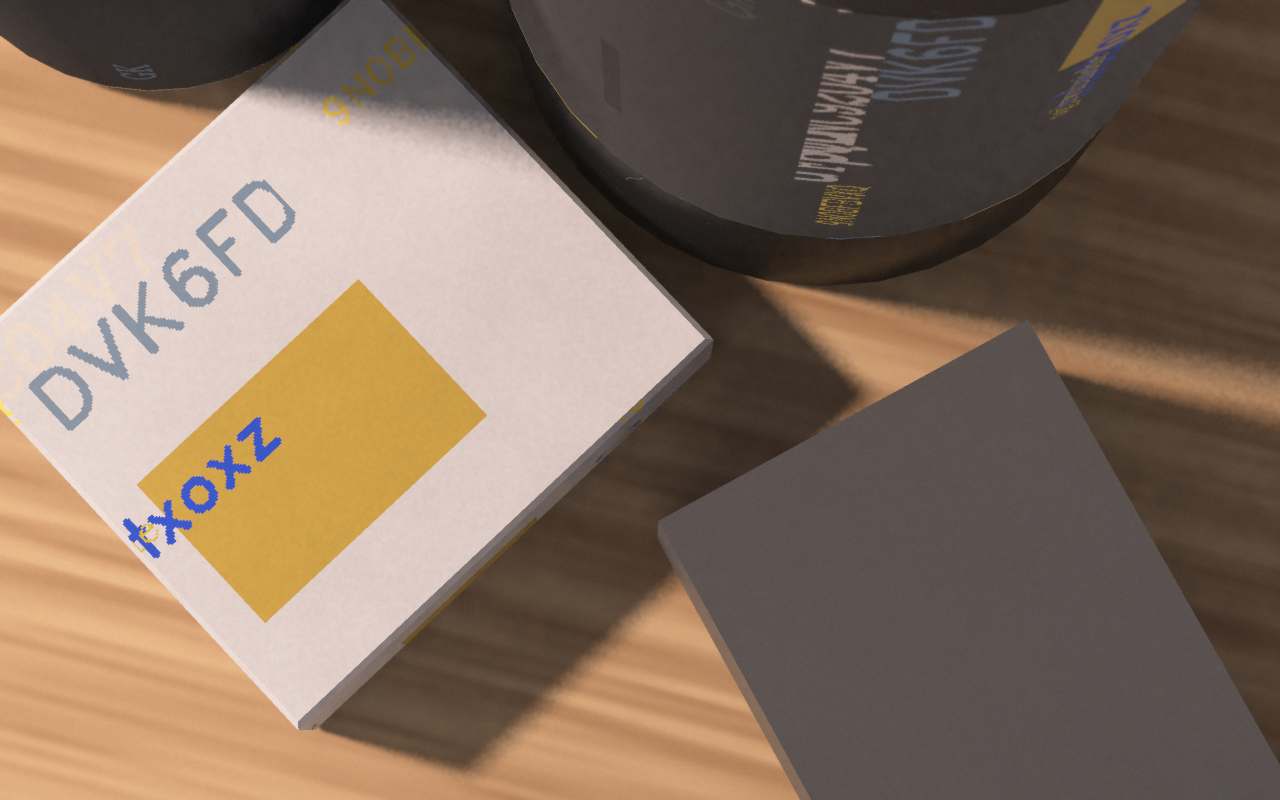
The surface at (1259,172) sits 404 mm from the camera.
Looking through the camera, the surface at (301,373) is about 380 mm away.
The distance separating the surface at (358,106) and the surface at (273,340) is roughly 33 mm.
